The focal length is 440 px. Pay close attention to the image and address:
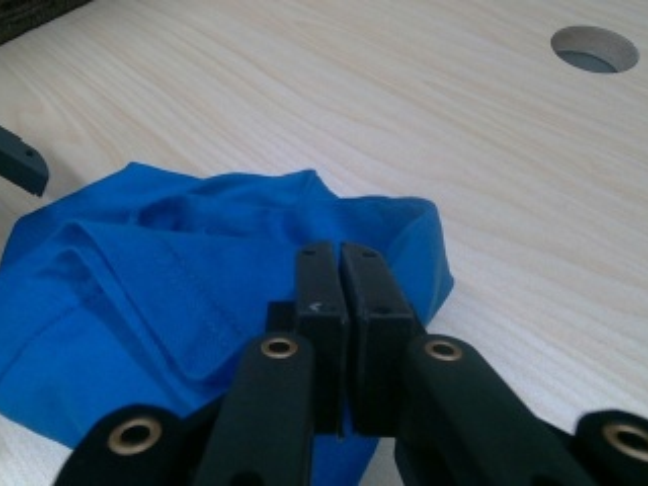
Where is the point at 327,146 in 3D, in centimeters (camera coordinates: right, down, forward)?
(0.1, -5.1, 23.2)

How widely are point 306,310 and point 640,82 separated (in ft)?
0.937

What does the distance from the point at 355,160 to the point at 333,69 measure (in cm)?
7.5

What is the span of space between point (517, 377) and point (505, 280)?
4.1 cm

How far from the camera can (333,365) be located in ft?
0.250

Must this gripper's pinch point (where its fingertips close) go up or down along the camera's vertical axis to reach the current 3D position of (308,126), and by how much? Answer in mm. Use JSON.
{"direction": "up", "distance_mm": 70}

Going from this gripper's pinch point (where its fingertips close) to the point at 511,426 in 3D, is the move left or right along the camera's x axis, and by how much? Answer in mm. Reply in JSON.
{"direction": "right", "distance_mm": 22}

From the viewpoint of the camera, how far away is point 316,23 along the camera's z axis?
29.5cm

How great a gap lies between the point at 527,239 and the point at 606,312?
0.136 feet

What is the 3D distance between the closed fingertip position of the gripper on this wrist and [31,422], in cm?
9.9

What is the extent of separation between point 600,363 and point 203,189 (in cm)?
17.8

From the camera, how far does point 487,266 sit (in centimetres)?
19.5

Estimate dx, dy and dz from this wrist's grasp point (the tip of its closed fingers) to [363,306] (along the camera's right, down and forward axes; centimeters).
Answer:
(0.7, 0.5, -3.5)

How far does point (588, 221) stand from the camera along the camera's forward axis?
0.210 metres

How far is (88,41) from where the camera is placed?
0.280 m

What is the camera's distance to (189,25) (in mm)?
291

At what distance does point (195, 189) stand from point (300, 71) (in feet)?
0.365

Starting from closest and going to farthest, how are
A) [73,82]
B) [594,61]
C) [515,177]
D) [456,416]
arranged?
[456,416], [515,177], [73,82], [594,61]

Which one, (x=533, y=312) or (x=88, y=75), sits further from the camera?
(x=88, y=75)

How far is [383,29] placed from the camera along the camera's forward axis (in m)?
0.292

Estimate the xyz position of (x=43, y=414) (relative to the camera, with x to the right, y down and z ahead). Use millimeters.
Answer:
(-81, 50, 121)

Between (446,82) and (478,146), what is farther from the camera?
(446,82)

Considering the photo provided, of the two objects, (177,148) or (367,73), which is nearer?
(177,148)

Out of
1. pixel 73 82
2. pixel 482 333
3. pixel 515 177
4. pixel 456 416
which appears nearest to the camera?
pixel 456 416

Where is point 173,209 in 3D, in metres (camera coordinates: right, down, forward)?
(-0.068, -0.015, 0.193)

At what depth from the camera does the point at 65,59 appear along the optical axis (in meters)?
0.269

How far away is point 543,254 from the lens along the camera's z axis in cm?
20.0
